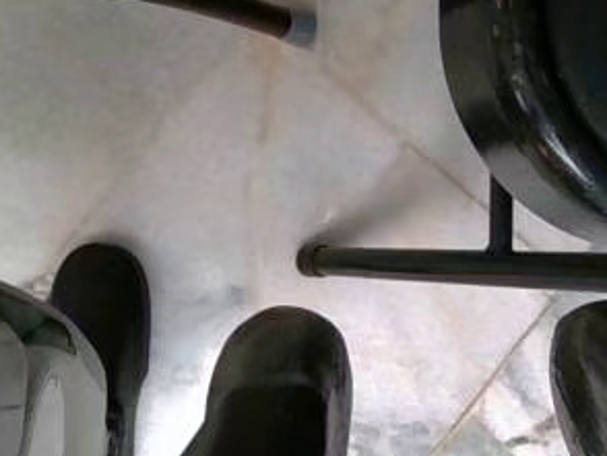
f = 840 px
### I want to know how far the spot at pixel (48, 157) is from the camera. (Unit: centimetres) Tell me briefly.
From where the picture was taken, the spot at pixel (48, 157) is about 62.2 centimeters away.

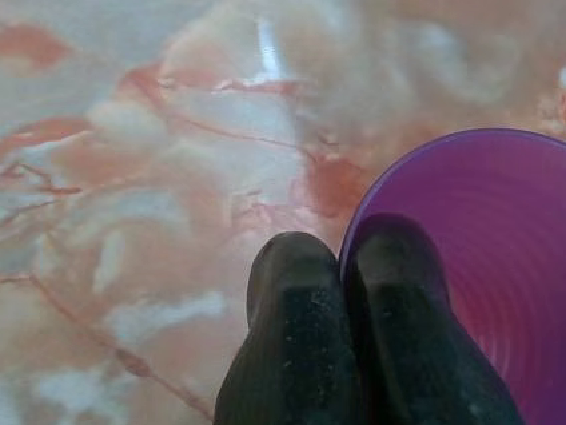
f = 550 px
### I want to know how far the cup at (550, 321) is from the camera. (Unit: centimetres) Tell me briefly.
From where the picture was taken, the cup at (550, 321) is about 13.1 centimeters away.

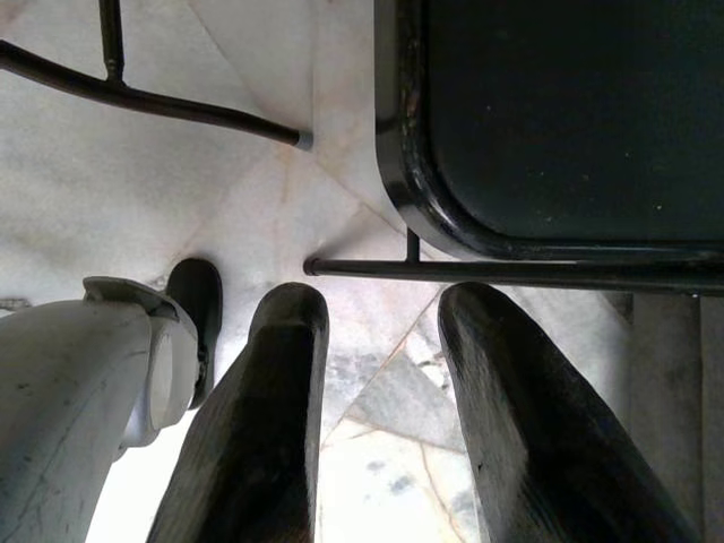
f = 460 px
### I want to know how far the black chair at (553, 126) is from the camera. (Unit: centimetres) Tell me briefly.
From where the picture was taken, the black chair at (553, 126) is about 22.7 centimeters away.

